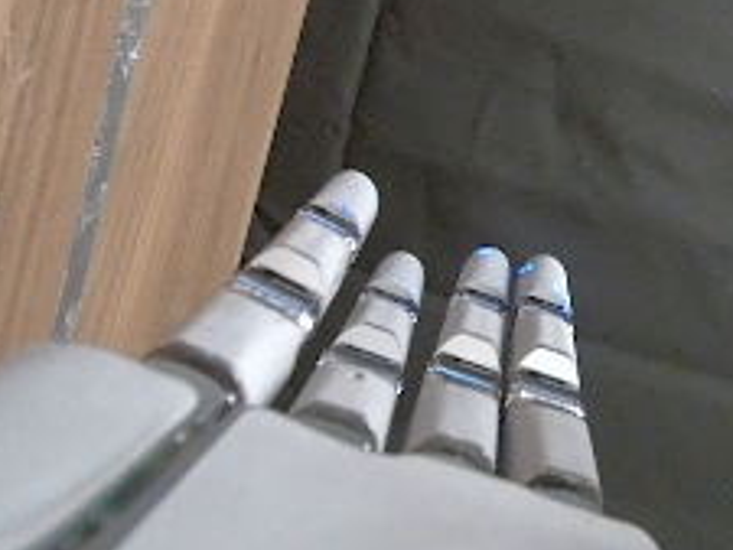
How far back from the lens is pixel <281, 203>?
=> approx. 0.58 metres
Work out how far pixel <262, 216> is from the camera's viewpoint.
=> approx. 0.58 metres
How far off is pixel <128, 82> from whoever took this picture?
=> approx. 0.33 metres
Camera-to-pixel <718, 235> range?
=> approx. 0.54 metres
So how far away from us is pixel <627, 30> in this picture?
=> approx. 0.53 metres
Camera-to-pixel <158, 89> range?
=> approx. 0.36 metres
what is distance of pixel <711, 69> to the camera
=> approx. 0.52 metres
